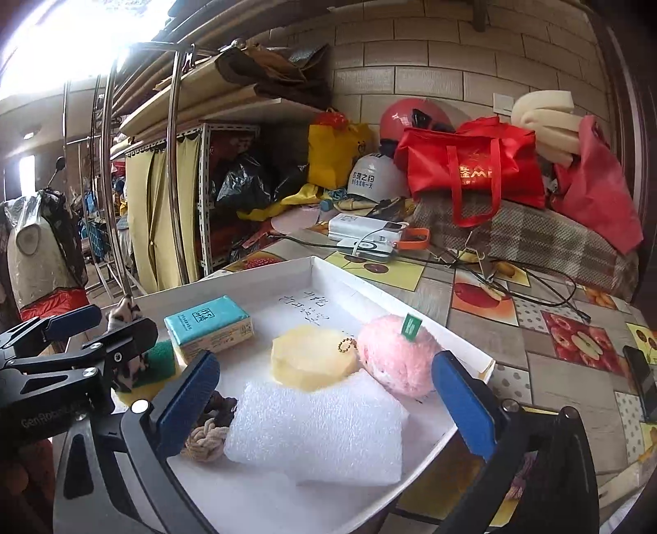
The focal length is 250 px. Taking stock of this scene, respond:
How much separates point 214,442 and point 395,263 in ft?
1.252

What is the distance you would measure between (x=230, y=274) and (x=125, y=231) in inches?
81.31

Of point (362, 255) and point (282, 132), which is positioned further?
point (282, 132)

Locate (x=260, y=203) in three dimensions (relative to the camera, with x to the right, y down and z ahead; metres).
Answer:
(-0.237, -0.272, 0.872)

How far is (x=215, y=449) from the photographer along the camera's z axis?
119 mm

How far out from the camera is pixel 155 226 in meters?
1.116

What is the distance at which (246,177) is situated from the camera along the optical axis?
83.9 cm

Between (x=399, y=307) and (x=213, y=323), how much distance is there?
0.170m

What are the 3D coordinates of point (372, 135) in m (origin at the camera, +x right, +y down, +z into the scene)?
(0.182, -0.560, 0.871)

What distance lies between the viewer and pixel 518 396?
0.166 m

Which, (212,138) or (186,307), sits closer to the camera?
(186,307)

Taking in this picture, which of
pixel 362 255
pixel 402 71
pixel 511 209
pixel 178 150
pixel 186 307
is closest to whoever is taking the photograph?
pixel 186 307

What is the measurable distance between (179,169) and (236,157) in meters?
0.256

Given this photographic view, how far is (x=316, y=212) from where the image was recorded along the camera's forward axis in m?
0.798

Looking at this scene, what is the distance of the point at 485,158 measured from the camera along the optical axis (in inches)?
18.55

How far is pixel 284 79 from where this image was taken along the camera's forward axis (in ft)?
2.254

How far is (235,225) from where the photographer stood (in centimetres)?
104.8

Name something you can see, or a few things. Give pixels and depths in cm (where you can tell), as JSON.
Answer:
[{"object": "white tray", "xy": [291, 306], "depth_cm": 29.1}, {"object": "tissue pack", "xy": [210, 325], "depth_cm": 20.1}, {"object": "foam sheet", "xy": [320, 431]}, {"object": "pink plush", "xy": [394, 357], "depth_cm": 15.8}, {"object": "yellow foam", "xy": [312, 362], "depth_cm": 18.0}]
